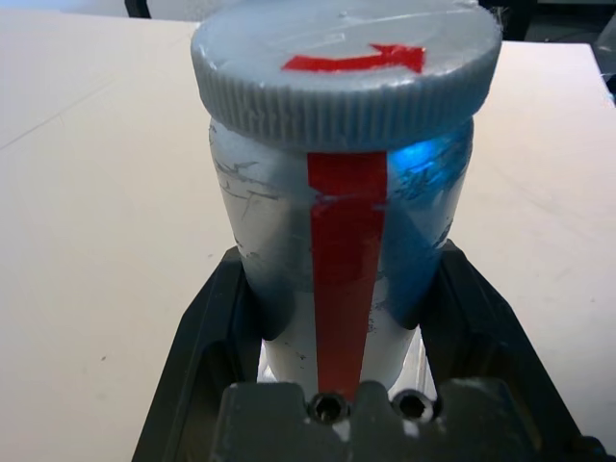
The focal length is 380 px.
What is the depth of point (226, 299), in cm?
8.6
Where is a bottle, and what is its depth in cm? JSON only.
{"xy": [343, 192], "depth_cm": 6.0}
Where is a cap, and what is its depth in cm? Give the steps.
Location: (346, 68)
Edges: (196, 76), (491, 76)
Size in the image = 491 - 196 = 295 px
Actual size: about 4.5 cm
Distance from the camera = focal length * actual size / size in the image = 380 * 4.5 / 295 = 5.8 cm
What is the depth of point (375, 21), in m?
0.064
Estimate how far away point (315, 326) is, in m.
0.087
